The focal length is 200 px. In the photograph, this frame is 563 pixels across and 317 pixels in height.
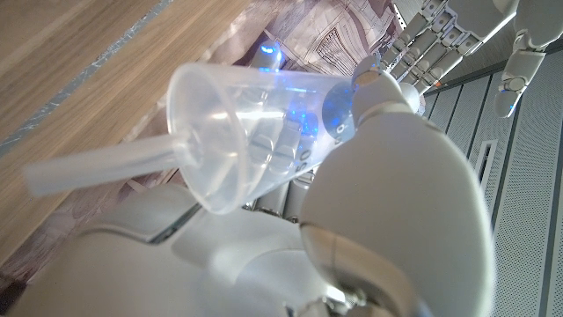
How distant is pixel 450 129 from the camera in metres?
1.60

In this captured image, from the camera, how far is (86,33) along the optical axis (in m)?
0.22

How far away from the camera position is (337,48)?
2.551 ft

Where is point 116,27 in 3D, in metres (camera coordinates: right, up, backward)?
(-0.213, 0.161, -0.249)

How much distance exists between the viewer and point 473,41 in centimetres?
23.5

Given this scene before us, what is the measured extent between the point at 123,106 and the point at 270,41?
481 millimetres

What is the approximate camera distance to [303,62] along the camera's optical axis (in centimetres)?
71.7

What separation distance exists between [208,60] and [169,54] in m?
0.18

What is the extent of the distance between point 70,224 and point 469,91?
249.3 centimetres

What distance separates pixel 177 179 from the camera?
0.49 m

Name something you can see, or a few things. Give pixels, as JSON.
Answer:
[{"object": "white plunger rod", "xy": [97, 165]}]

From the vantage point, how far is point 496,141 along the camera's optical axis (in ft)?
4.19

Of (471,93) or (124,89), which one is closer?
(124,89)

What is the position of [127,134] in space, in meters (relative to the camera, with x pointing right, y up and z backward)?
(-0.385, 0.070, -0.480)

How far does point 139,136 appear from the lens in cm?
49.0

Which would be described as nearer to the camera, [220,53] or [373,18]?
[220,53]

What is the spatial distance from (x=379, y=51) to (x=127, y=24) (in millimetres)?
911

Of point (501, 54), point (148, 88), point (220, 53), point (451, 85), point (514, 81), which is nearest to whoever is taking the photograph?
point (514, 81)
